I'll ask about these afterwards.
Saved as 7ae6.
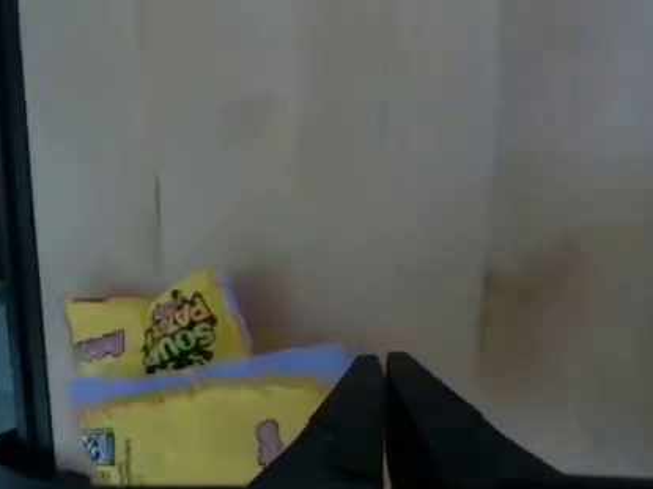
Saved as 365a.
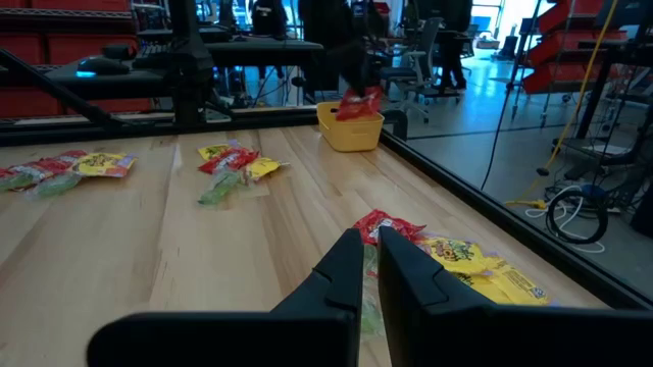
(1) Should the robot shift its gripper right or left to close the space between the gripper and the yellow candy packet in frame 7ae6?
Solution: Left
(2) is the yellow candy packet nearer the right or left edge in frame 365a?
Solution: Right
